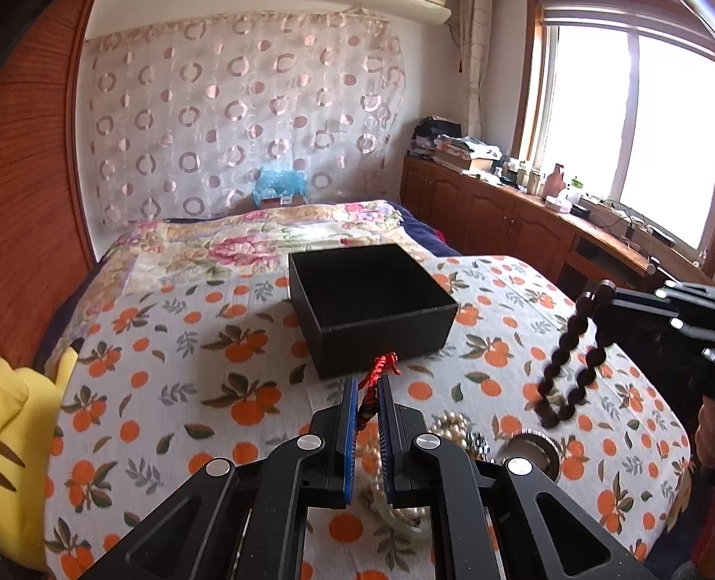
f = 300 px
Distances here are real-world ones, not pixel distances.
Say how far the spot at pixel (x=272, y=82) is from the spot at pixel (x=419, y=352).

approx. 202 cm

Say how far the spot at pixel (x=335, y=91) is from the spot at pixel (x=385, y=121).

approx. 44 cm

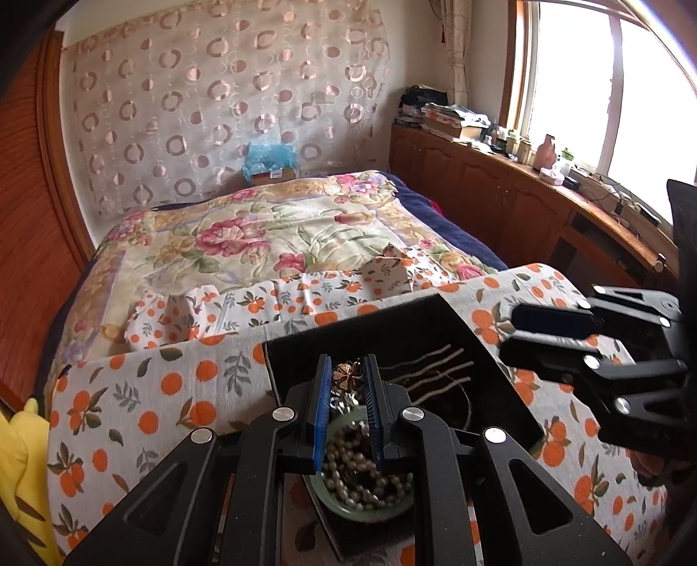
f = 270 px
Say how far the spot at pixel (x=286, y=87) is from the spot at pixel (x=495, y=140).

approx. 141 cm

Say how far the spot at pixel (x=430, y=168) is from the spot at pixel (x=461, y=178).

approx. 29 cm

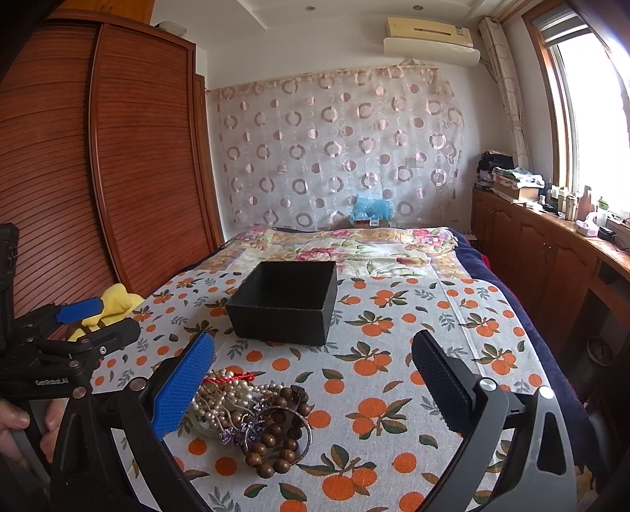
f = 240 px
Say how far the spot at pixel (x=256, y=190) is from the spot at pixel (x=120, y=249).

approx. 160 cm

Say how far the spot at pixel (x=199, y=100) is from the spot at pixel (x=283, y=215).

approx. 143 cm

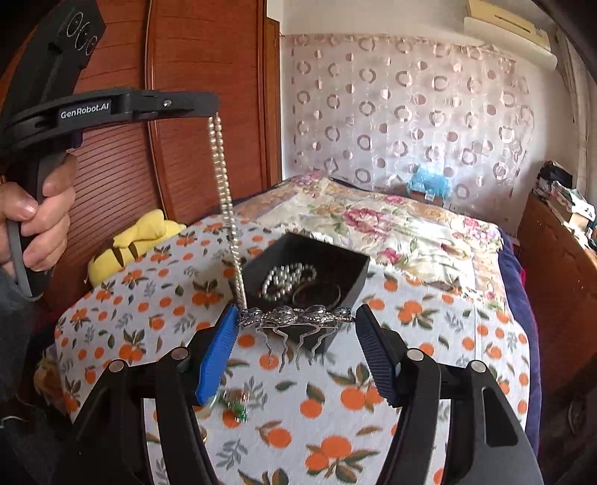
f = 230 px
Say how far the spot at pixel (x=116, y=291) is from the spot at pixel (x=167, y=120).

approx. 77 cm

Say how far the spot at pixel (x=308, y=201) is from the spot at pixel (x=372, y=97).

approx. 121 cm

